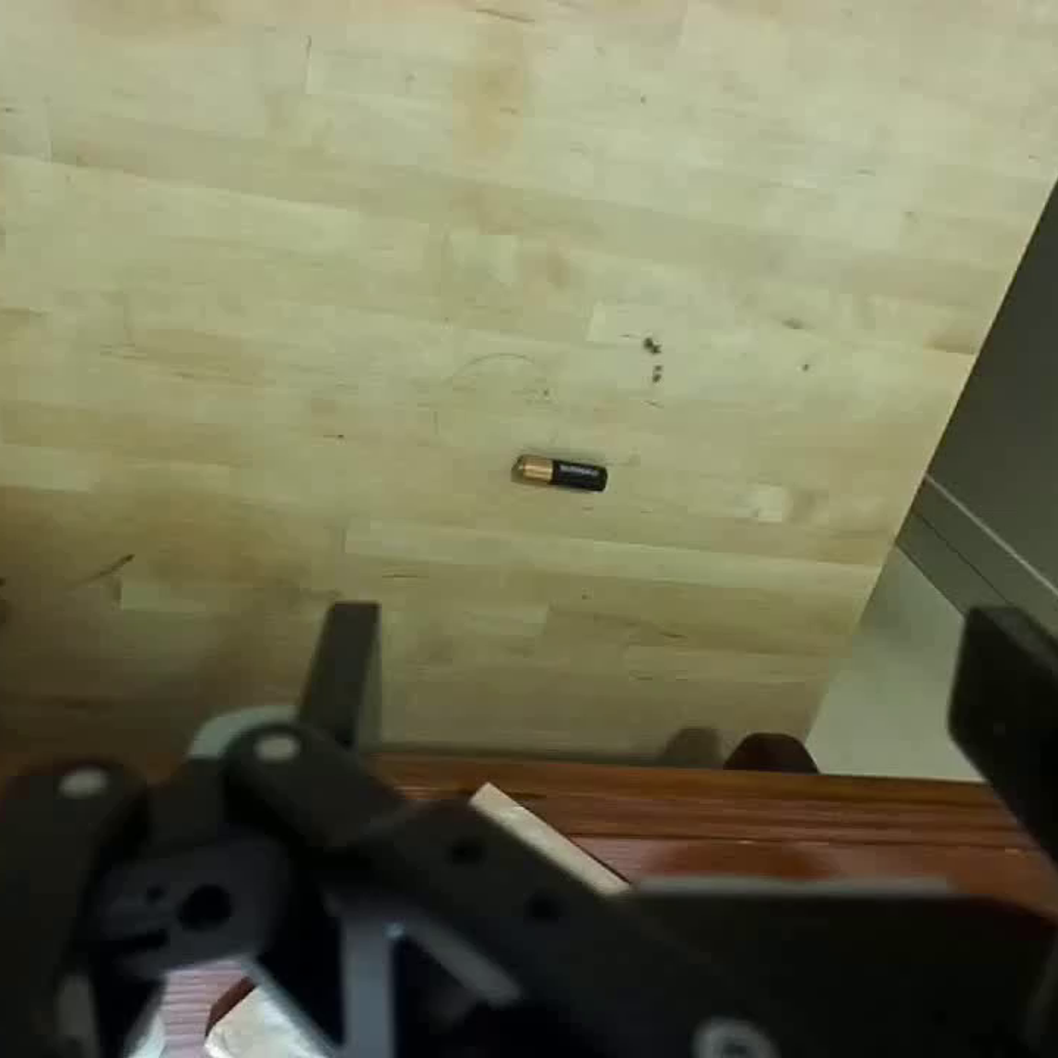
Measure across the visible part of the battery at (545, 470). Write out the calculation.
Physical size ≈ 5.5 cm
Endpoints: (511, 466), (608, 479)
Apparent size = √((608 - 511)² + (479 - 466)²) = 98 px
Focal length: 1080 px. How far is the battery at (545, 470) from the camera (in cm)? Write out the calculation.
Distance from the camera = focal length × physical size / apparent size = 1080 × 5.5 / 98 = 60.6 cm
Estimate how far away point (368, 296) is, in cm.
52.6
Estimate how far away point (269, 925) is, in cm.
11.7
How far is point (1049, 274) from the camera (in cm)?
102.4
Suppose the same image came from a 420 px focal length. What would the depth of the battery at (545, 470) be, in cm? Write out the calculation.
Distance from the camera = focal length × physical size / apparent size = 420 × 5.5 / 98 = 23.6 cm
